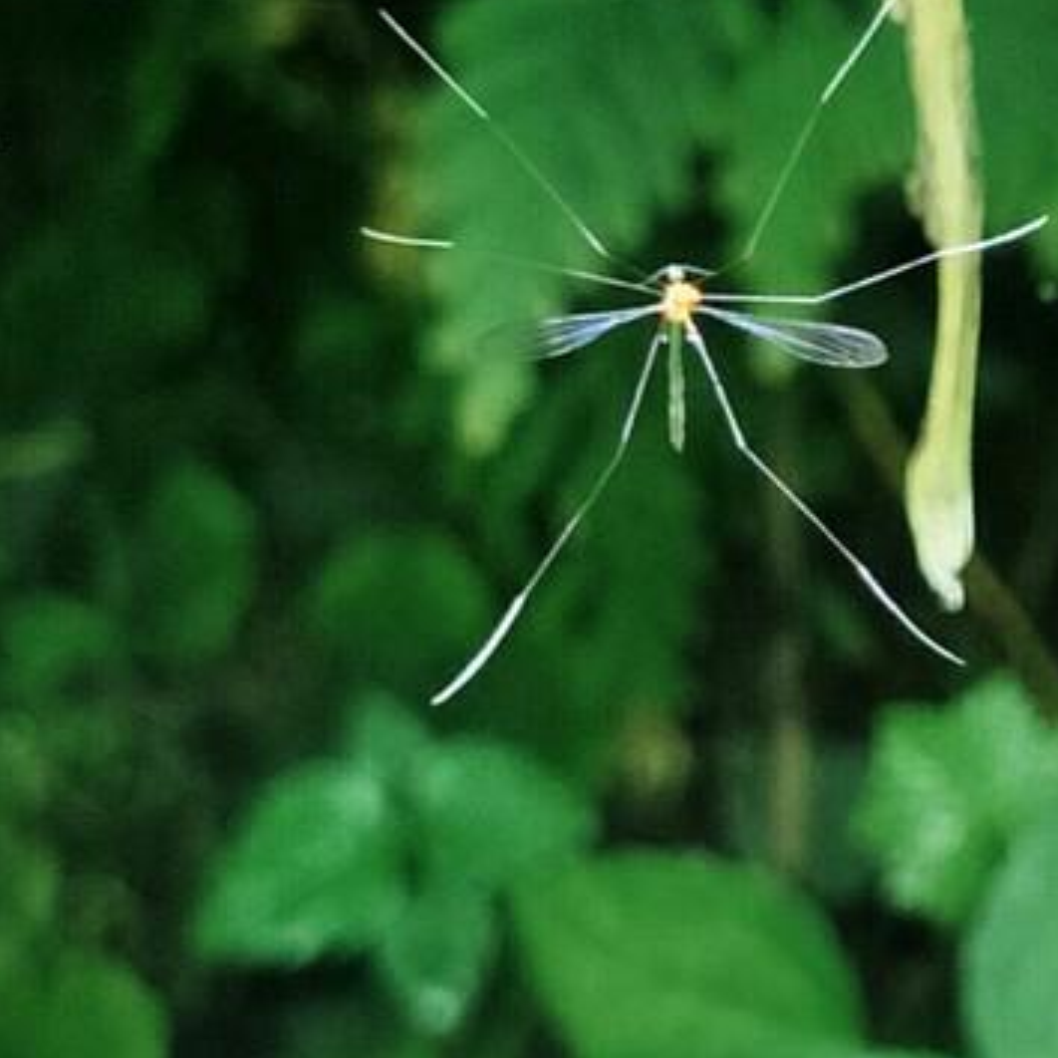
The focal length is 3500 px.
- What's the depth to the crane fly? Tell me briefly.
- Roughly 24.2 cm from the viewpoint.
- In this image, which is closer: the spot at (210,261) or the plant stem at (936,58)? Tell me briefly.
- The plant stem at (936,58), it seems.
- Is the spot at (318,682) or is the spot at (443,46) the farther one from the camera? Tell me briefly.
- The farther one is the spot at (318,682).
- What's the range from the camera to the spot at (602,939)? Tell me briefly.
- The depth is 28.7 cm.
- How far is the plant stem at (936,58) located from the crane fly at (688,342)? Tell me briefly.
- Roughly 3.3 cm.
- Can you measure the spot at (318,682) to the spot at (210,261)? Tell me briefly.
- Roughly 3.7 cm in a straight line.
